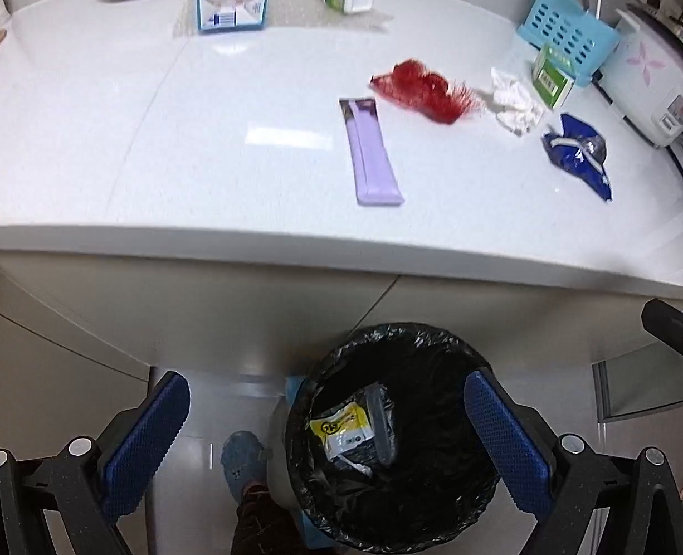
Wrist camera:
Which is at less depth: the milk carton at <231, 0> or the yellow-and-white wrapper at <341, 427>? Use a full sentence. Of the yellow-and-white wrapper at <341, 427> and the milk carton at <231, 0>, the one nearer the lens is the milk carton.
Which is at less depth: the blue packet at <578, 154> or the small green-and-white box at <554, 75>? Use a full sentence. Of the small green-and-white box at <554, 75> and the blue packet at <578, 154>, the one nearer the lens is the blue packet.
Which is at less depth: pixel <316, 88> or the black bag at <397, 441>? Use a full sentence. Of the black bag at <397, 441> and pixel <316, 88>, the one nearer the lens is pixel <316, 88>.
Which is at less depth: pixel <242, 444> or the purple wrapper at <373, 155>? Use a full sentence. Of the purple wrapper at <373, 155> and pixel <242, 444>, the one nearer the lens is the purple wrapper at <373, 155>.
Which is at less depth: pixel <354, 408> or pixel <110, 144>? Use a full sentence. Of pixel <110, 144> and pixel <354, 408>, the one nearer the lens is pixel <110, 144>.
